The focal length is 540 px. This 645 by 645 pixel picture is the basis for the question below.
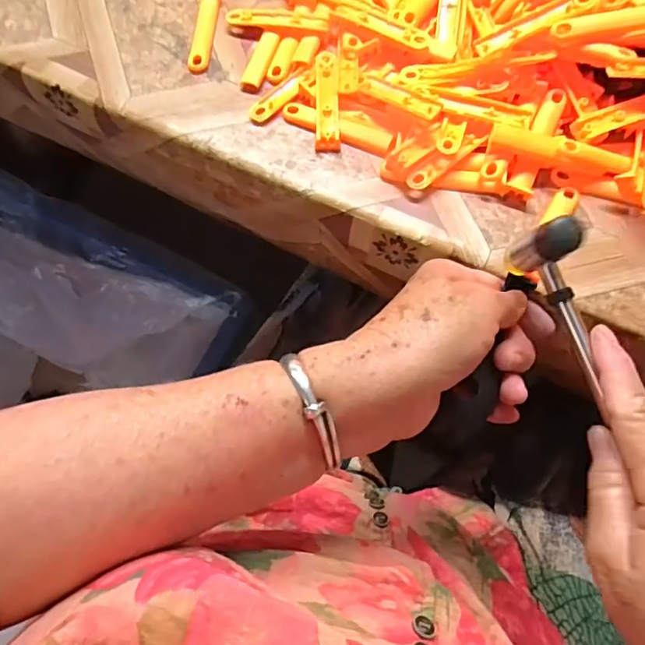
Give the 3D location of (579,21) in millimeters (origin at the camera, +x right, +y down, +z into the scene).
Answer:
(154, -180, 320)

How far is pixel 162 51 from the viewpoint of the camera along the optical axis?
1.264 ft

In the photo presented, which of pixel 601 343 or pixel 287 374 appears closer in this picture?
pixel 287 374

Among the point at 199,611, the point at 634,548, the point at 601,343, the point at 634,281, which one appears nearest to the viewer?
the point at 199,611

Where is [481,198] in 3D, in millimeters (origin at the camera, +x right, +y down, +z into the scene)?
(100, -78, 337)

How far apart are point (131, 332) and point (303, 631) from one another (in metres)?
0.56

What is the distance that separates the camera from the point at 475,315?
246mm

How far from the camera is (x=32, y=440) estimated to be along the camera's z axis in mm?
211

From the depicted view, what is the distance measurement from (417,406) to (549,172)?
0.622 feet

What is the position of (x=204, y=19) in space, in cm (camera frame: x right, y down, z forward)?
(-8.6, -22.1, 39.3)

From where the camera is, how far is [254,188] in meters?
0.35

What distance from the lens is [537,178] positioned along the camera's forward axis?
34.0 cm

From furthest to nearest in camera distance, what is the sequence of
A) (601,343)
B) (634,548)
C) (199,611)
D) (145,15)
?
(145,15) > (601,343) > (634,548) > (199,611)

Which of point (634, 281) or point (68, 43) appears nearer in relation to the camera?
point (634, 281)

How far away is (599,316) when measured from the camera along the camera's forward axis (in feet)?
1.00

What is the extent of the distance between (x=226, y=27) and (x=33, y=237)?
1.335ft

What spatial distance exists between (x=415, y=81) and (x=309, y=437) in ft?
0.82

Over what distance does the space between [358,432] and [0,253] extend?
627 mm

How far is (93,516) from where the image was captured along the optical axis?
0.21 meters

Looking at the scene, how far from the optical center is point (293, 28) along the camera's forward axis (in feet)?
1.25

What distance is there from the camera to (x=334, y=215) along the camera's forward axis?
342mm

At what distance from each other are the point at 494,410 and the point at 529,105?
0.20 meters

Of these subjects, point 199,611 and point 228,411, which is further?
point 228,411
